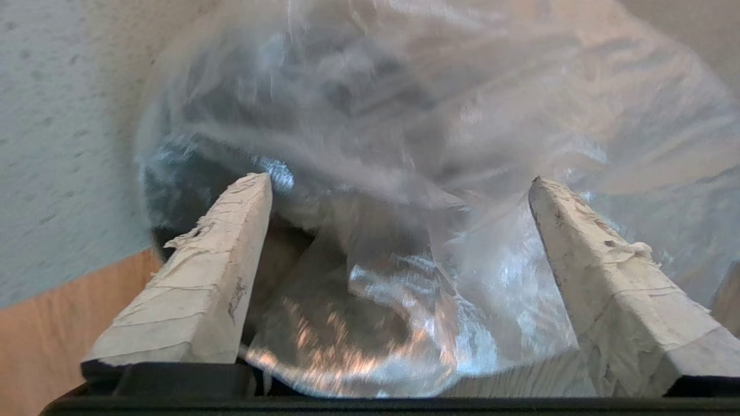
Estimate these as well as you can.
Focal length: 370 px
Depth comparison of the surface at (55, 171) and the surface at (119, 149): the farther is the surface at (119, 149).
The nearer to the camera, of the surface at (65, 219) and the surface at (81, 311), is the surface at (65, 219).
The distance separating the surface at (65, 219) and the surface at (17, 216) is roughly 23 millimeters.
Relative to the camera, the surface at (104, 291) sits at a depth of 718 millimeters.
